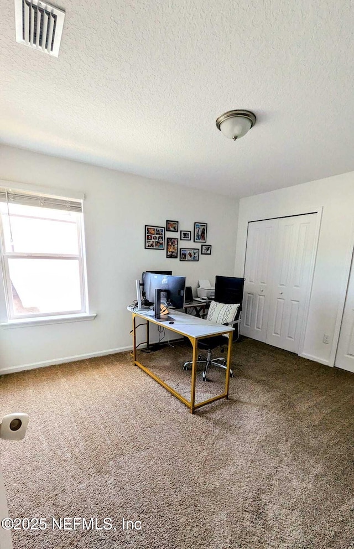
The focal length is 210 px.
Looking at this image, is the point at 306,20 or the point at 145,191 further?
the point at 145,191

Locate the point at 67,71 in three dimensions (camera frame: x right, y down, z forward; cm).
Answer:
(-67, -124, 127)

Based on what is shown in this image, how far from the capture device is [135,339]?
2689 millimetres

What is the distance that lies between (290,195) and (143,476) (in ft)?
12.1

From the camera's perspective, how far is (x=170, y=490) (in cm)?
126

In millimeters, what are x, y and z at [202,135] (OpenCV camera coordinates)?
(230, -1269, 1898)

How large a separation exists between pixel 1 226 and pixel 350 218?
13.6 feet

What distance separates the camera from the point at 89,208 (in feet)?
8.84

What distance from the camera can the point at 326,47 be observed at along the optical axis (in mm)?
1065

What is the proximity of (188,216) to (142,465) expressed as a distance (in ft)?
10.1

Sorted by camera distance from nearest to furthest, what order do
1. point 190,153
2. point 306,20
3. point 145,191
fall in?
point 306,20, point 190,153, point 145,191

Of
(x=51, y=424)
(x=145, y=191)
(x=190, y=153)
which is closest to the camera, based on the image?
(x=51, y=424)

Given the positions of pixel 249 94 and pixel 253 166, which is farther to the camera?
pixel 253 166

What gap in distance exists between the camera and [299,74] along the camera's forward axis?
1.22m

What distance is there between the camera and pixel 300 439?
1.65 metres

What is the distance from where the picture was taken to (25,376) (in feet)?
7.87

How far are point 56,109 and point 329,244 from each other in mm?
3351

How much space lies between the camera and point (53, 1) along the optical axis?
35.9 inches

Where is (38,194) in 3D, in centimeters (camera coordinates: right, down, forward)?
(-161, -93, 242)

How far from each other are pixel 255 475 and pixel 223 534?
1.35 ft

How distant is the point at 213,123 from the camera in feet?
5.65

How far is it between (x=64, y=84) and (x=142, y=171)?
1491 mm

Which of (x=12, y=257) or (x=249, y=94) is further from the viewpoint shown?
(x=12, y=257)
